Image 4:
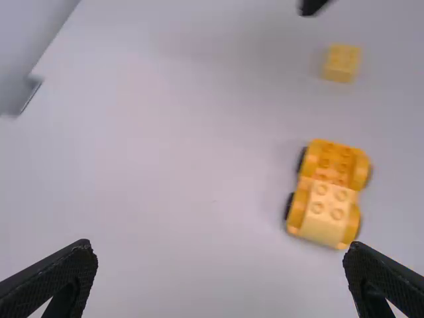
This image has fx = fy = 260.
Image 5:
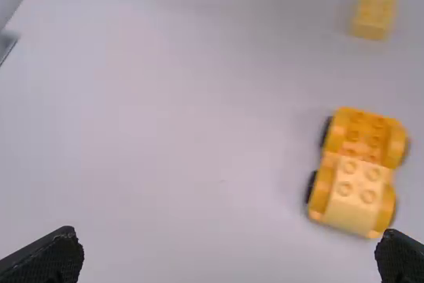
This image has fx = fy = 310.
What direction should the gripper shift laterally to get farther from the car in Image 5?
left
